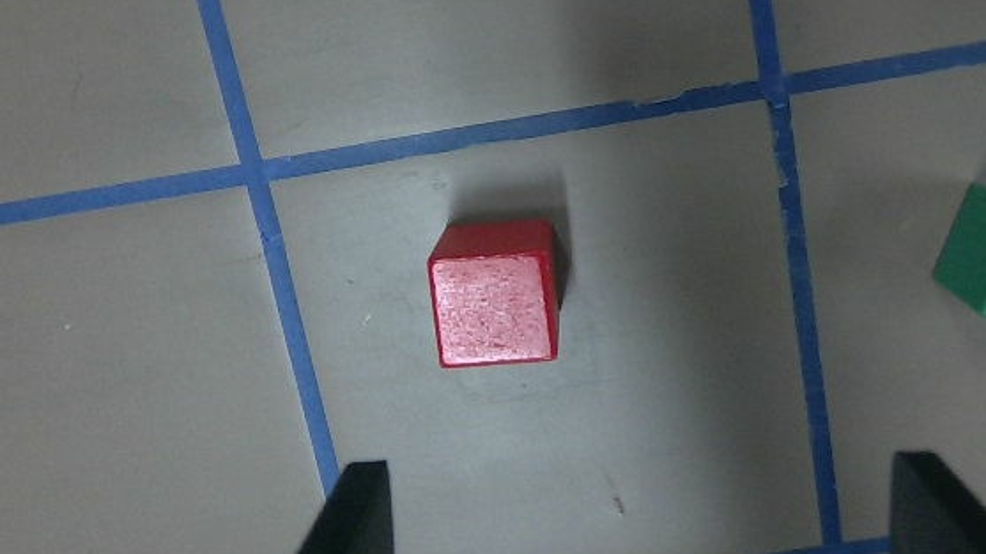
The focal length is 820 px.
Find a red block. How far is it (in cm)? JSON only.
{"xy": [493, 287], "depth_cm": 33.0}
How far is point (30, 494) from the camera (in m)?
0.406
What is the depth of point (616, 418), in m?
0.399
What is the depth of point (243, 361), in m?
0.392
